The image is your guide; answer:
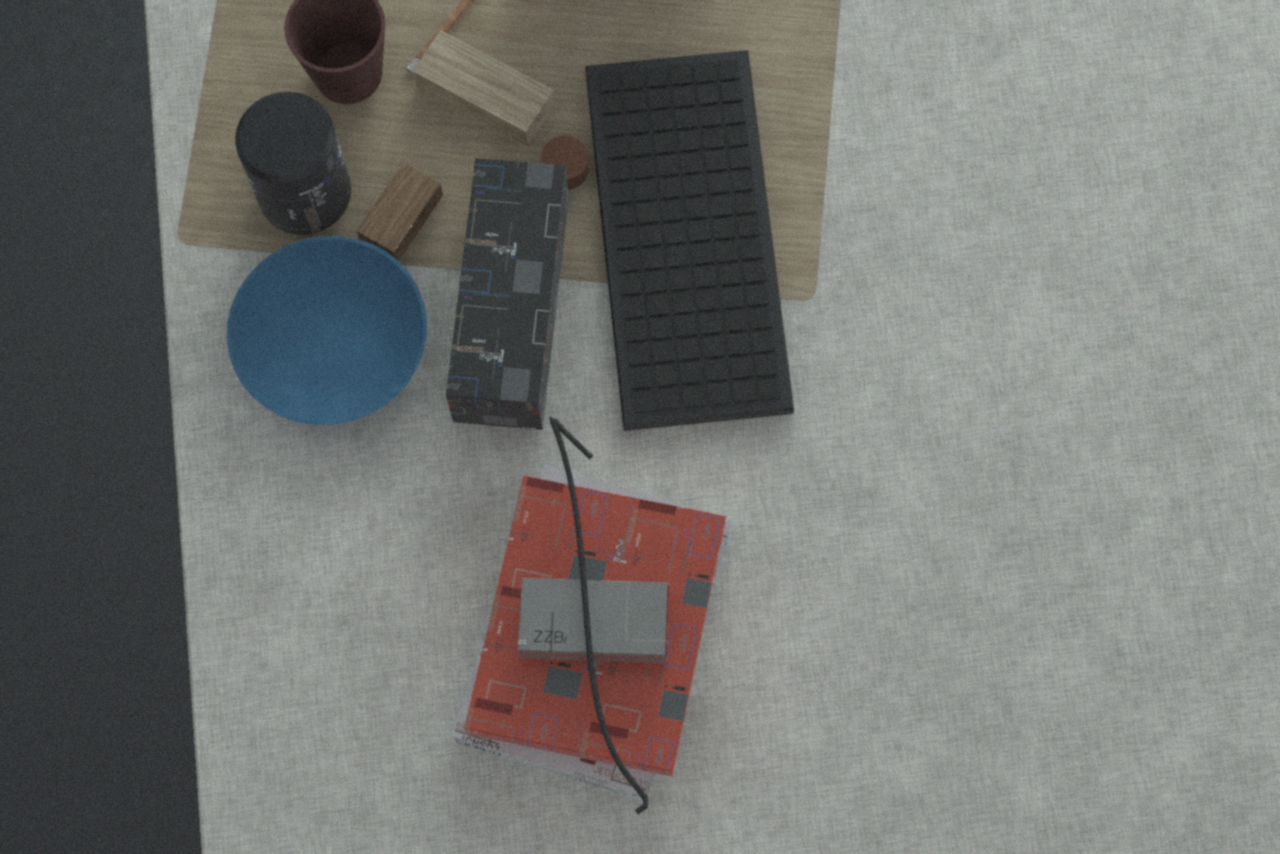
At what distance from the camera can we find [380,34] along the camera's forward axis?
1854mm

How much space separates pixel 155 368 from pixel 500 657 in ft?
3.56

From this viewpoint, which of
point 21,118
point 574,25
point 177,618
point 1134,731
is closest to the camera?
point 1134,731

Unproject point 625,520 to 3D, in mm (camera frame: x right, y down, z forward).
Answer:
(-11, 68, 1776)

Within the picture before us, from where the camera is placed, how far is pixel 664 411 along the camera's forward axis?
183.3cm

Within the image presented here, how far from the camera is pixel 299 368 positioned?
185.8cm

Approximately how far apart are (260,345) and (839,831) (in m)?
0.57

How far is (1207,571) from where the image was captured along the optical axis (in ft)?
5.93

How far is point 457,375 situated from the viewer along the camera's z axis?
178.8 centimetres

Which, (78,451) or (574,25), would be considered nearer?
(574,25)

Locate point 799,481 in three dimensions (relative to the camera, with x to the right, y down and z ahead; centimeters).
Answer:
(12.0, 4.1, 183.1)

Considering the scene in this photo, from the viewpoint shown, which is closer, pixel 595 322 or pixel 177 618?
pixel 595 322

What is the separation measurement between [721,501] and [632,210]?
239 mm

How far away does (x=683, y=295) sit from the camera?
6.095ft

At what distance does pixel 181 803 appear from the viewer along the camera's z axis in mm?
2567

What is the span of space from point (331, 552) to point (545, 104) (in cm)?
38.8

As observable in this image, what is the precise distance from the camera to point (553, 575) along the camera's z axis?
5.787 feet
